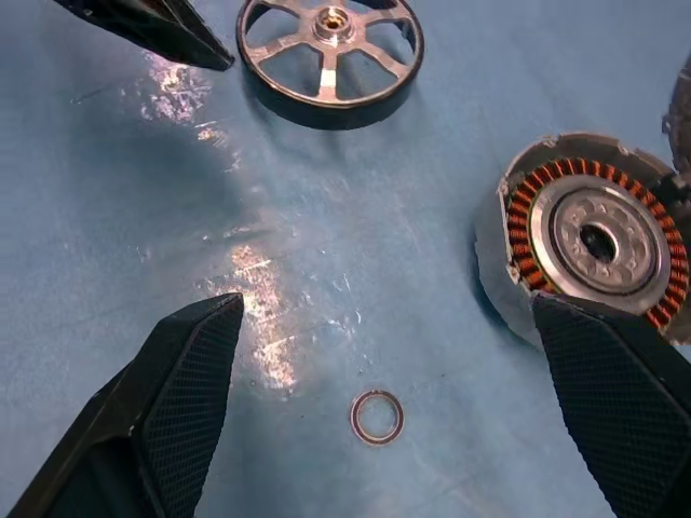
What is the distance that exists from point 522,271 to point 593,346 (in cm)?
8.3

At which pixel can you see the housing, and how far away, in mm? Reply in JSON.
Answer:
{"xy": [588, 244], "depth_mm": 167}

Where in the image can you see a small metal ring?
(377, 418)

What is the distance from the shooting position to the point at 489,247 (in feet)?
0.550

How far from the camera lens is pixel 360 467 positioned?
154 millimetres

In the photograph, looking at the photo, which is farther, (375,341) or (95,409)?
(375,341)

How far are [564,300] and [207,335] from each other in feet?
0.245

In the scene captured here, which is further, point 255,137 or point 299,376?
point 255,137

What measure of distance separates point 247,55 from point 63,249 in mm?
112

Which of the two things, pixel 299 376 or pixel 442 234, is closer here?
pixel 299 376

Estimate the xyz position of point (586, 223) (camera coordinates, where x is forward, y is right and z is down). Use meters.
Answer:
(0.169, 0.097, -0.014)

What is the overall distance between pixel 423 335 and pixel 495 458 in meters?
0.053

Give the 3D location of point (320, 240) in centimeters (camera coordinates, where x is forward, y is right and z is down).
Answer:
(18.1, -0.9, -0.8)

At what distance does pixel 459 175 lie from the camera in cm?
20.2

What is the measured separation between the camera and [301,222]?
0.598 ft

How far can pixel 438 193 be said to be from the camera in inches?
7.75

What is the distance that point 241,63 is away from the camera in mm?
202

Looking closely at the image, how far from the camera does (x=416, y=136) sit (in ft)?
0.675

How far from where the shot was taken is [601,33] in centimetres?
24.8
